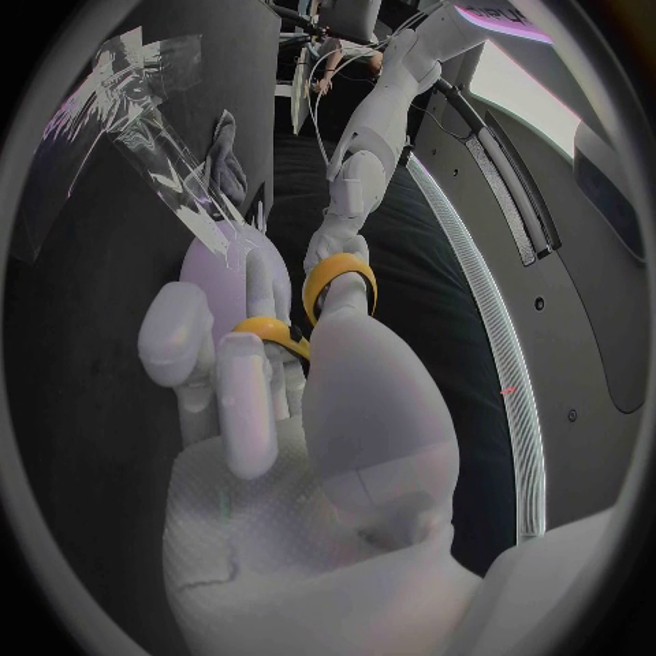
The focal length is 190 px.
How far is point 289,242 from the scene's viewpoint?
1095 mm

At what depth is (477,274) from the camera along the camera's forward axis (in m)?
1.216

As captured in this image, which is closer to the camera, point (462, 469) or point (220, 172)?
point (220, 172)

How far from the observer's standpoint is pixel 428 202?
1813mm

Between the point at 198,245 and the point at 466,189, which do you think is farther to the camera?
the point at 466,189

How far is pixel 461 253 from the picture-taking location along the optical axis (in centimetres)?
138.2

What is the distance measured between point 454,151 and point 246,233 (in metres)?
2.390

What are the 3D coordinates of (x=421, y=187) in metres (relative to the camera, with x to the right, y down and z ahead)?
(1.266, -1.430, 1.906)

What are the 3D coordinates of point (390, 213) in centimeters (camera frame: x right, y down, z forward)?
(61.2, -82.3, 148.8)

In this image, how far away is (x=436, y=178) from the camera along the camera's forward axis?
5.440ft

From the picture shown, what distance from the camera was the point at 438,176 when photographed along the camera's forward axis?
1.639 meters

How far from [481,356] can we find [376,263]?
946 millimetres

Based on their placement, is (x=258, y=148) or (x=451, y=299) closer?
(x=258, y=148)

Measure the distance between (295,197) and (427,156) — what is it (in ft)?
6.224

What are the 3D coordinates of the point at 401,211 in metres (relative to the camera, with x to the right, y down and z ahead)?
(0.761, -0.903, 1.562)

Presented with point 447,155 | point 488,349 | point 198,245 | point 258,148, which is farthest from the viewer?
point 447,155

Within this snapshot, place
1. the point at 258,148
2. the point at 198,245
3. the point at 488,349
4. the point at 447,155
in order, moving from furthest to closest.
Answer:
the point at 447,155 > the point at 488,349 > the point at 258,148 > the point at 198,245

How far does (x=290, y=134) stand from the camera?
206.0 centimetres

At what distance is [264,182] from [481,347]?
1.557 m

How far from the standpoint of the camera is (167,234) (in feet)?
0.557

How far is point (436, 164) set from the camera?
1637 mm

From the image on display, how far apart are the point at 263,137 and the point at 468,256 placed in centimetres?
173.2

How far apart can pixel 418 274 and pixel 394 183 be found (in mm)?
1206
